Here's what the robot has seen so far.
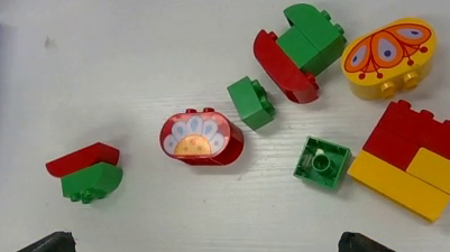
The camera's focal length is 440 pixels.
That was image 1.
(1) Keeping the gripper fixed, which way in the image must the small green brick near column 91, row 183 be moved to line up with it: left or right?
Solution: Right.
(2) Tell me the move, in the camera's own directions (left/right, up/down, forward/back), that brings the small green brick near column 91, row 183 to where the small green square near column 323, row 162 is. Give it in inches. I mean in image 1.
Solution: 7.4 in to the right, 0.7 in up and 2.3 in back.
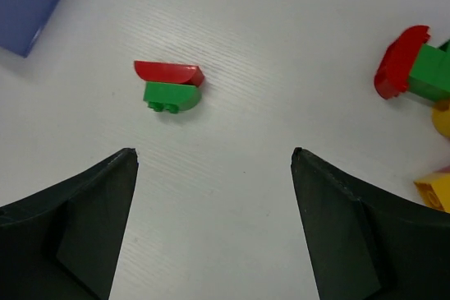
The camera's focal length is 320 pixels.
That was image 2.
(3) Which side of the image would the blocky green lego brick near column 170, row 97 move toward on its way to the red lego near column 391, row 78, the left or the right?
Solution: Right.
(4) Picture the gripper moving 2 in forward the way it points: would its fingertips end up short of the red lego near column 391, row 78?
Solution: Yes.
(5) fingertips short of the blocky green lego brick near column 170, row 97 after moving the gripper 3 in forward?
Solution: Yes.
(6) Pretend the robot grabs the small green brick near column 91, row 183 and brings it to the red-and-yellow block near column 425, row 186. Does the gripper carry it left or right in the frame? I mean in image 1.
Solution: Right.
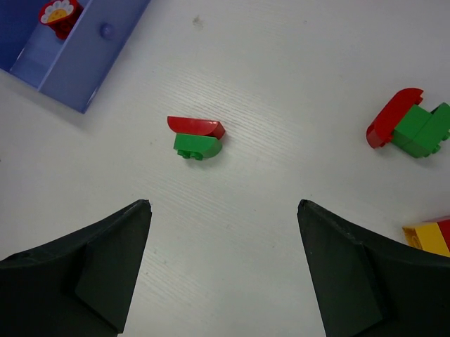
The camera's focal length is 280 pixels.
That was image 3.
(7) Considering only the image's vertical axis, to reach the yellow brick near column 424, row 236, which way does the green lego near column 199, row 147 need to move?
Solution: Down.
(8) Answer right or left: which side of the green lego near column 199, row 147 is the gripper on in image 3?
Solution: Right.
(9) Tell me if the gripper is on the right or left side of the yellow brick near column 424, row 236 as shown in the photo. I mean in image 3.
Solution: Left.
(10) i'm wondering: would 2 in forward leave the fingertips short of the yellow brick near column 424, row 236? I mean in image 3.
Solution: No.
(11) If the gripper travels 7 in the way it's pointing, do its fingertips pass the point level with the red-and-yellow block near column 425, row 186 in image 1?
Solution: Yes.
